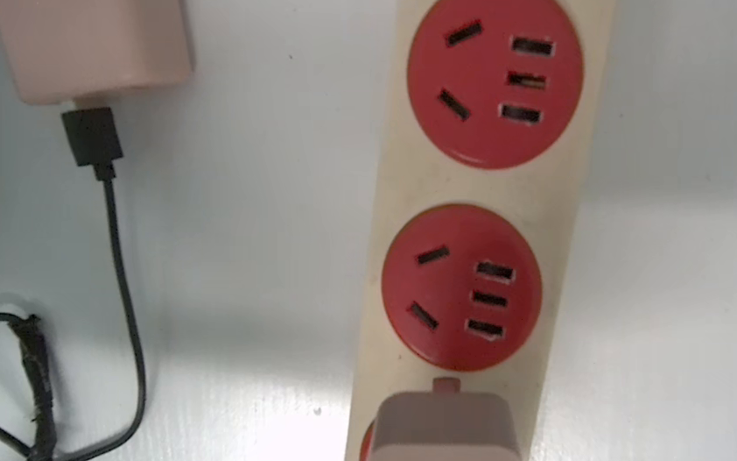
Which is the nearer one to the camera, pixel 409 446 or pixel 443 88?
pixel 409 446

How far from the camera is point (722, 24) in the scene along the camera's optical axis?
0.13 m

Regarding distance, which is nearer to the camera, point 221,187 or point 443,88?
point 443,88

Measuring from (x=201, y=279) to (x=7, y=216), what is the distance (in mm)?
70

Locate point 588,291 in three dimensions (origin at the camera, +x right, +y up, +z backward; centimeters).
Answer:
(6.0, -1.5, -15.3)

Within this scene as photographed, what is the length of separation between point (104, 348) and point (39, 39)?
0.09 metres

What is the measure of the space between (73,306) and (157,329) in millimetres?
31

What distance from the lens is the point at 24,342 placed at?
0.689ft

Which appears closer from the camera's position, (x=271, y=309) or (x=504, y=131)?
(x=504, y=131)

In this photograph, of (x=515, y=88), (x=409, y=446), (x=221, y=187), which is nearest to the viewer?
(x=409, y=446)

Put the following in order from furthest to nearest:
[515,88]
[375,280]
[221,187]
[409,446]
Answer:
1. [221,187]
2. [375,280]
3. [515,88]
4. [409,446]

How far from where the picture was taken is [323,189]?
0.563 ft

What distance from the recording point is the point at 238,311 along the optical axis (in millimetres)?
187

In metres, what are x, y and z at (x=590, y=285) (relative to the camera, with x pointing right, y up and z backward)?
(0.060, -0.014, -0.153)

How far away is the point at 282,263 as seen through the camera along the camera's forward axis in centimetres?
18.0

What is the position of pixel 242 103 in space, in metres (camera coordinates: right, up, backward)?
(-0.035, 0.033, -0.174)

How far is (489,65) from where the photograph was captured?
0.12 metres

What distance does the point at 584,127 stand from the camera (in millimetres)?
120

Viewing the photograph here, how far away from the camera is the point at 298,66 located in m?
0.17

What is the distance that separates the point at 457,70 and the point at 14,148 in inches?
5.93

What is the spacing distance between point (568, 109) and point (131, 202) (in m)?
0.14

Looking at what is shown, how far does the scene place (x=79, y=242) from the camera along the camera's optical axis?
0.20 meters

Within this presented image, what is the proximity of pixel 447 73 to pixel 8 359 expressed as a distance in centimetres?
18.3
